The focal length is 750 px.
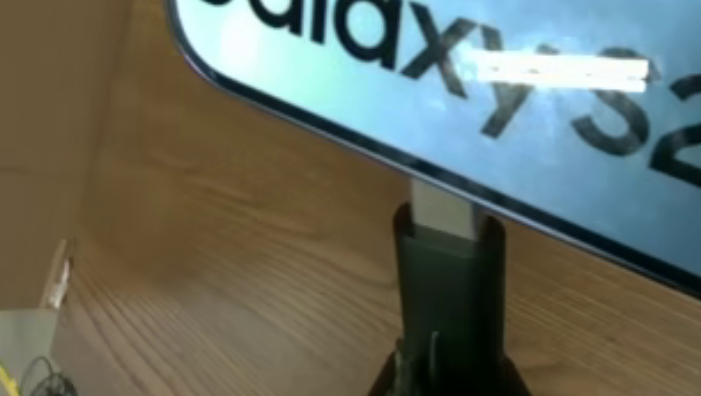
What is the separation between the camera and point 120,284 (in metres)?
0.79

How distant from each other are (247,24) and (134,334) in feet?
2.36

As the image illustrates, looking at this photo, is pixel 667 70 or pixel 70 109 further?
pixel 70 109

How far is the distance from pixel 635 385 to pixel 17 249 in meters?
0.64

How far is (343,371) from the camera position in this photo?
1.789 ft

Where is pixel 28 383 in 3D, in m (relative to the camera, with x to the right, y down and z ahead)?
(-1.112, 0.639, 2.919)

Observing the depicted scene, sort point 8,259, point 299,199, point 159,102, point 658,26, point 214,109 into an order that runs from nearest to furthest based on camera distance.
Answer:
point 658,26 < point 299,199 < point 214,109 < point 159,102 < point 8,259

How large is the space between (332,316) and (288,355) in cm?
5.7

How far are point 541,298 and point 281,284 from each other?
0.24 meters

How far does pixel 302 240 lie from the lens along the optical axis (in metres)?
0.59

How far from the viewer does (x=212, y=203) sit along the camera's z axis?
2.236ft

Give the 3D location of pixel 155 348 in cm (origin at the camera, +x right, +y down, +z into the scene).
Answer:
(-17.2, 13.4, 73.0)

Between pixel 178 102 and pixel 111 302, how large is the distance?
21.4 cm

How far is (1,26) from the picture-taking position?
0.72m

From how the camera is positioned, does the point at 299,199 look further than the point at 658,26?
Yes

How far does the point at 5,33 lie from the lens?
0.73 metres

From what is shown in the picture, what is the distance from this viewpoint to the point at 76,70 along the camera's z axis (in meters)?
0.78

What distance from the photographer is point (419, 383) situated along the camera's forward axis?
0.274ft

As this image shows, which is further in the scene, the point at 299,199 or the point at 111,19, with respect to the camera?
the point at 111,19

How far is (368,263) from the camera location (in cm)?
53.4

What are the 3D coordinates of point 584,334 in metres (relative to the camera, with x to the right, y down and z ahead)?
(0.129, 0.075, 0.405)

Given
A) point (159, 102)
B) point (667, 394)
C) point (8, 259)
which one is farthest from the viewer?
point (8, 259)
